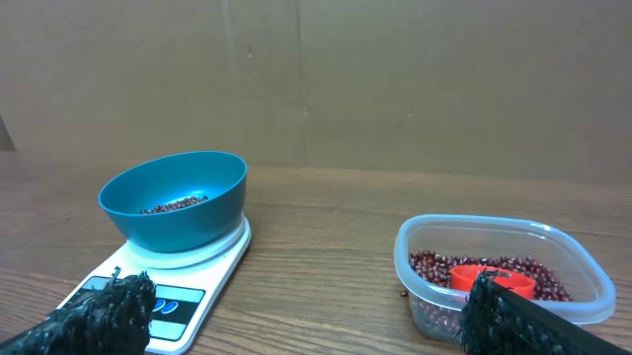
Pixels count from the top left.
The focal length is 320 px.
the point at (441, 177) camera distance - 22.9 in
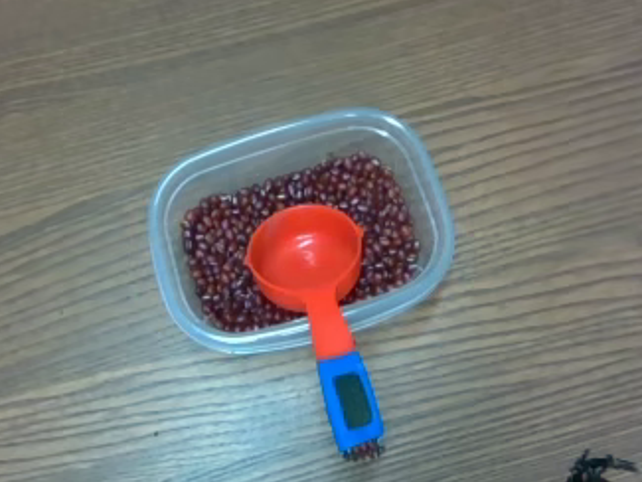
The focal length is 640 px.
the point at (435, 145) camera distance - 17.4 in
